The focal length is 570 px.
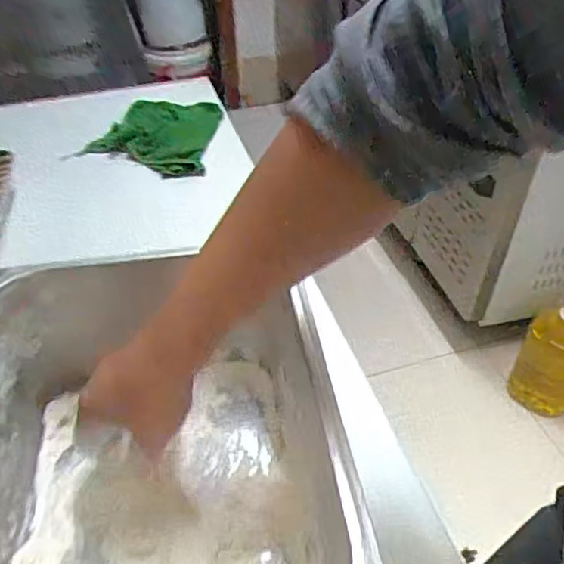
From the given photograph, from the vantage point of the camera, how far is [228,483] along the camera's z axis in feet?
1.536

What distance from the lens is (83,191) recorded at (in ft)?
2.980

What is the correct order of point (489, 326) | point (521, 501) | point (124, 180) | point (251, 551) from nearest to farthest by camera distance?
point (251, 551)
point (124, 180)
point (521, 501)
point (489, 326)

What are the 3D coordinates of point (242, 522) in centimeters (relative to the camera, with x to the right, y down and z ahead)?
(-3.1, 18.9, 44.7)

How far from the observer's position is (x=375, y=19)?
0.283 m

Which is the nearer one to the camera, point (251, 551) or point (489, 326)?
point (251, 551)

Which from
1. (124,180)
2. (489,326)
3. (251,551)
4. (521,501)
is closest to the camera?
(251,551)

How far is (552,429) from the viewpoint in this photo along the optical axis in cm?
154.5

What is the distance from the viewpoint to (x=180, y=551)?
1.417 feet

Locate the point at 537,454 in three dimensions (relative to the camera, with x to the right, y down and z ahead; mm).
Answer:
(686, 464, 1534)

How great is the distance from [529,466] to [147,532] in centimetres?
136.6

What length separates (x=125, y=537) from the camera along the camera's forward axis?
1.443 feet

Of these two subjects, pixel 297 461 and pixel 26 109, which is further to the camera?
pixel 26 109

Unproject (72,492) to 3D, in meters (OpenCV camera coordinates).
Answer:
(-0.172, 0.173, 0.469)

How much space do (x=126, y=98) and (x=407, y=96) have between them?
0.836 m

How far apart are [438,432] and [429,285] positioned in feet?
1.347

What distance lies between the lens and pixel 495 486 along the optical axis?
4.997ft

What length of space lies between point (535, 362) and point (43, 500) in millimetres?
1410

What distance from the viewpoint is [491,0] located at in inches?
9.01

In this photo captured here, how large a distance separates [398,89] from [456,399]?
1.479 m

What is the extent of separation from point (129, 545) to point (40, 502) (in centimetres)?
8.8

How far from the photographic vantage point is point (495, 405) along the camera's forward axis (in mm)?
1606

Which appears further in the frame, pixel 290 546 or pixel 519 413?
pixel 519 413
